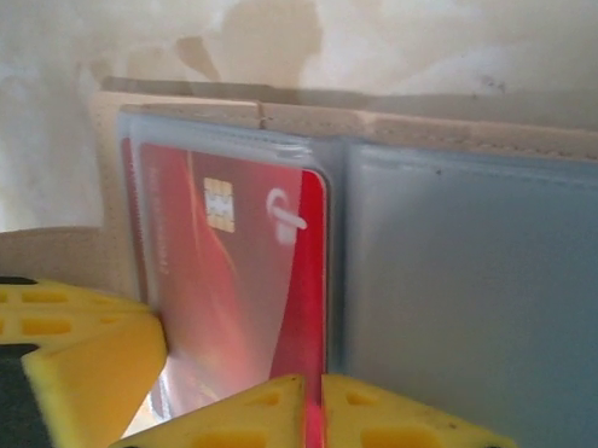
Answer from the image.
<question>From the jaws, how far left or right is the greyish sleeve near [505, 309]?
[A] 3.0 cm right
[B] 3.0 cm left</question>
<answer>A</answer>
